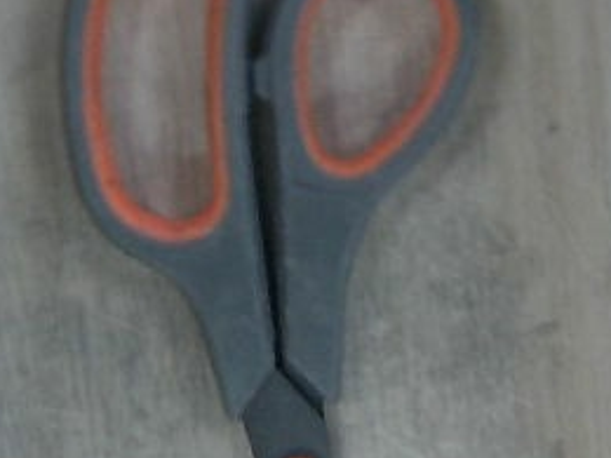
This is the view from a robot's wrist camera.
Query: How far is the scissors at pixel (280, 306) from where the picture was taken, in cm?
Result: 22.0 cm
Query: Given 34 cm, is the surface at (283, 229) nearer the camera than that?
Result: Yes
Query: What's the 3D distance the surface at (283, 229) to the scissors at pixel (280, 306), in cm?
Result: 1.6 cm
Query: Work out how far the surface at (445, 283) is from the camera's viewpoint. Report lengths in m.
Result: 0.223 m
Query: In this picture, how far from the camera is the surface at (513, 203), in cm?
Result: 22.1 cm
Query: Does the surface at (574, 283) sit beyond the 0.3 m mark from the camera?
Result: No
